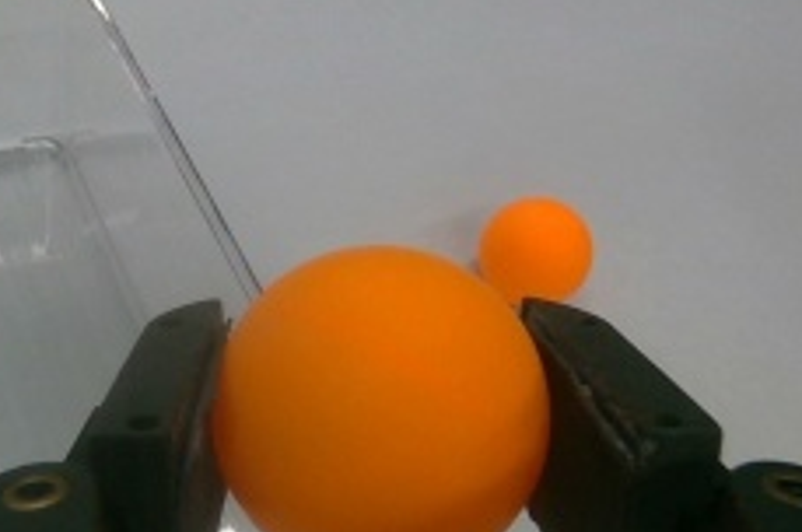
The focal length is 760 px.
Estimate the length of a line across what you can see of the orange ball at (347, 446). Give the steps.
True span ≈ 3.7 cm
Endpoints: (264, 530), (497, 297)
Span in pixels = √((497 - 264)² + (530 - 297)²) = 330 px
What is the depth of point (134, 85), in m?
0.195
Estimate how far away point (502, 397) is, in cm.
7.0
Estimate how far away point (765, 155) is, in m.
0.386
